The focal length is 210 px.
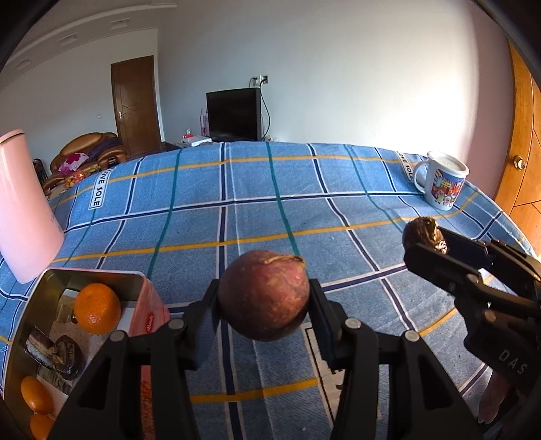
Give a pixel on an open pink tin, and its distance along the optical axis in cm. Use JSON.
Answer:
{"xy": [149, 305], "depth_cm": 12.1}

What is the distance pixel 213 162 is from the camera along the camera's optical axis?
314 mm

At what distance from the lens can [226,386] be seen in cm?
10.9

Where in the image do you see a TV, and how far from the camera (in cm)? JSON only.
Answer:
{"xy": [233, 113], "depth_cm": 151.5}

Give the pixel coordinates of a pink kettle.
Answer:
(24, 217)

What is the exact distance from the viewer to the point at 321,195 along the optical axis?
30.5cm

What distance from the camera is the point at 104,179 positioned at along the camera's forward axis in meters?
0.285

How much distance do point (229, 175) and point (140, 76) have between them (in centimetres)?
433.6

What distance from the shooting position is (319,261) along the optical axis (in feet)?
0.679

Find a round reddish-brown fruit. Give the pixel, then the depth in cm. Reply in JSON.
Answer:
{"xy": [264, 294], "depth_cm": 8.5}

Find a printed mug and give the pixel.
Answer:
[443,184]

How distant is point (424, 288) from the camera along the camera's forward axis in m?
0.163

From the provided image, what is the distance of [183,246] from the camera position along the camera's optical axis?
222 mm

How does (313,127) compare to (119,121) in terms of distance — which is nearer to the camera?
(313,127)

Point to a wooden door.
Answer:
(527, 162)

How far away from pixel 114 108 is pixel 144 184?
13.439 ft

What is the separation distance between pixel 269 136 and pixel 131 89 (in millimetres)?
3397

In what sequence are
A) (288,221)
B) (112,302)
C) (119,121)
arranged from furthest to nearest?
(119,121), (288,221), (112,302)

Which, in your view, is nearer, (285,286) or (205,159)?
(285,286)

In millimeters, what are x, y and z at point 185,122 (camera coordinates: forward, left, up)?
(2656, 1201, 1647)

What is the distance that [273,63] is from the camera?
1186mm

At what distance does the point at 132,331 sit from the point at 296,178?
295 mm

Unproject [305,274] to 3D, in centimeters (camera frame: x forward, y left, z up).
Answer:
(10.2, -2.1, -2.2)
